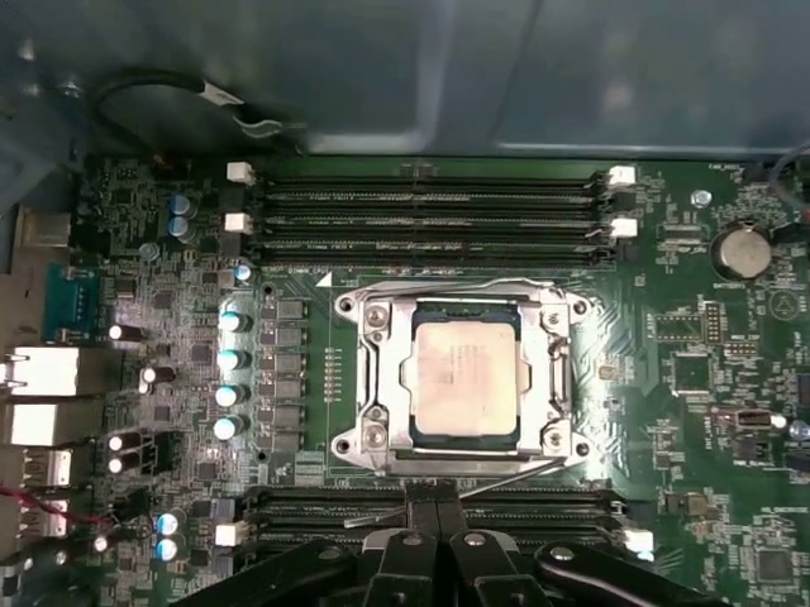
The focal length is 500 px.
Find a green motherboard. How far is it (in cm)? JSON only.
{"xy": [690, 350], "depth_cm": 20.1}
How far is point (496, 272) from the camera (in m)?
0.203
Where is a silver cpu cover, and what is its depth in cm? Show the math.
Pixel: (465, 388)
Edges: (357, 376), (571, 376)
Size in pixels = 571 − 357 = 214 px
Actual size ≈ 8.3 cm
Depth = focal length × actual size / size in pixels = 500 × 8.3 / 214 = 19.4 cm
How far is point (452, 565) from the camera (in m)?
0.108
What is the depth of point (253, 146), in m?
0.202
